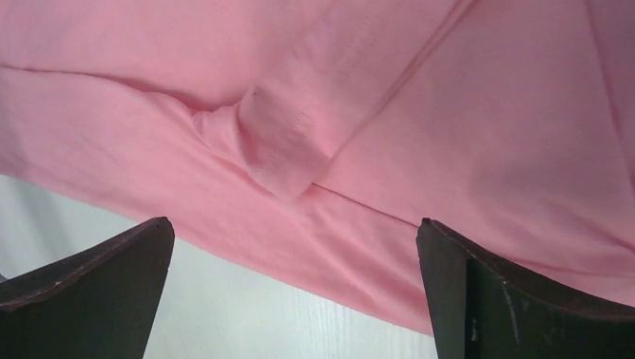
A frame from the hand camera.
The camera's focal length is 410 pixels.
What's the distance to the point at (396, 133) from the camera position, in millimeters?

about 178 mm

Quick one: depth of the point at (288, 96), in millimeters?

about 199 mm

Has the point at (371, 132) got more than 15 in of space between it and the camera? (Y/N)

N

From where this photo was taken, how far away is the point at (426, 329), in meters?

about 0.216 m

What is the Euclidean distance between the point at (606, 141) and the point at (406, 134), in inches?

about 2.8 in

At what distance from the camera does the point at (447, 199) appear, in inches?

about 7.1 in

